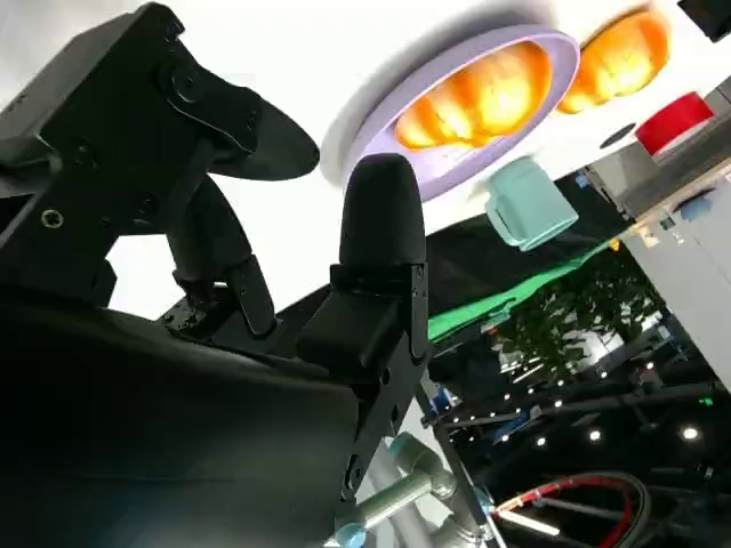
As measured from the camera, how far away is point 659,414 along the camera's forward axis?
4.211 metres

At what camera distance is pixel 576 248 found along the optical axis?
3.644ft

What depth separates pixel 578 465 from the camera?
4666mm

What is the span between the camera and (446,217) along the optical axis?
610 millimetres

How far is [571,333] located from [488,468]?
6.573 feet

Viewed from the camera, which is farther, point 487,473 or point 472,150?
point 487,473

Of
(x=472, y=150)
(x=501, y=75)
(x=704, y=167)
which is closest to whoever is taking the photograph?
(x=501, y=75)

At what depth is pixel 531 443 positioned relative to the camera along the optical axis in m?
4.991

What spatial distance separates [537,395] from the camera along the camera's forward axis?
4.813 meters

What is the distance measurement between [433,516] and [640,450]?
3537 millimetres

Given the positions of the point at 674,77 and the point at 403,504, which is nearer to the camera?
the point at 674,77

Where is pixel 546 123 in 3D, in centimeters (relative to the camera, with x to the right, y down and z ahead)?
(19.1, -16.5, 47.2)

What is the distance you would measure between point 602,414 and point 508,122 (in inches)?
200.12

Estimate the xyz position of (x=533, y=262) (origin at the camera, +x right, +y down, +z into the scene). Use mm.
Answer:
(403, -40, 1075)

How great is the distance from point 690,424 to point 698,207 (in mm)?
2942

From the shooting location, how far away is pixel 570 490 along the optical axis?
451.4cm

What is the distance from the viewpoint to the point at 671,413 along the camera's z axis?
414.4 cm
